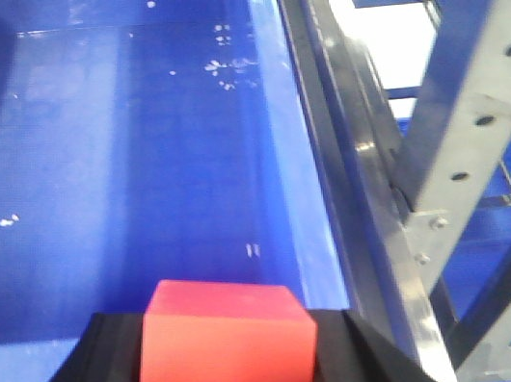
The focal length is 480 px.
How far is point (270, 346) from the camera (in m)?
0.092
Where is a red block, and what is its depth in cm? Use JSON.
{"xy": [227, 370], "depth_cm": 9.2}
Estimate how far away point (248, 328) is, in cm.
9.1
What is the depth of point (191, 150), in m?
0.463
